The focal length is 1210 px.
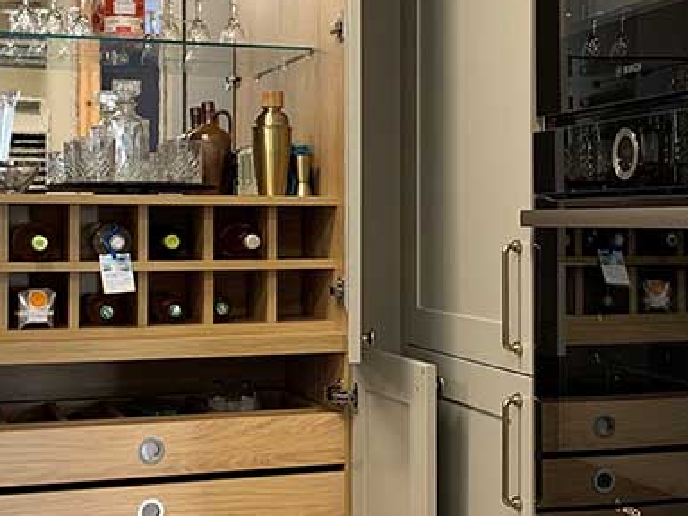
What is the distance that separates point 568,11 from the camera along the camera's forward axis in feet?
5.86

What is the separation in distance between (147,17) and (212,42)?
0.47ft

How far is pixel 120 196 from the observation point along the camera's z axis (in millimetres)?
2318

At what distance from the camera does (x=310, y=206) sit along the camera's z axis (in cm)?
248

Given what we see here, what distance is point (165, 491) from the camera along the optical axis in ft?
7.42

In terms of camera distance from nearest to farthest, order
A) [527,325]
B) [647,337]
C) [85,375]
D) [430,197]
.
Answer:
[647,337] → [527,325] → [430,197] → [85,375]

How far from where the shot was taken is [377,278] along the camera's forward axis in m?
2.37

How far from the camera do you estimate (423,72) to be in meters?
2.28

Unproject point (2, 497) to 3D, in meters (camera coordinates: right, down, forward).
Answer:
(-0.60, 0.42, 2.18)

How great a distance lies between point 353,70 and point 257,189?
18.2 inches

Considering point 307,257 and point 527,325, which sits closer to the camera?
point 527,325

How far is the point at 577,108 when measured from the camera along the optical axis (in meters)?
1.75

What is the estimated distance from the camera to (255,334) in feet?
7.70

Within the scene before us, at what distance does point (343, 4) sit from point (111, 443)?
3.04ft

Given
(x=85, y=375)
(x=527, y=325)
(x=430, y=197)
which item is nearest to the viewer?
(x=527, y=325)

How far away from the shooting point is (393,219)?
237 centimetres

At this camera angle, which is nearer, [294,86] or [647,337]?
[647,337]

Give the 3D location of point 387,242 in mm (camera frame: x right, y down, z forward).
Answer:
(86, -30, 2374)

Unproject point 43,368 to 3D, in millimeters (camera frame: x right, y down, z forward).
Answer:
(-647, 237, 2649)

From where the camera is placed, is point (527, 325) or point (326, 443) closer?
point (527, 325)

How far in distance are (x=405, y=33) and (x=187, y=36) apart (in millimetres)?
495

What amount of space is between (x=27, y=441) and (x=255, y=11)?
1.05 metres

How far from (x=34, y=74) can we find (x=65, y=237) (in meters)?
0.34
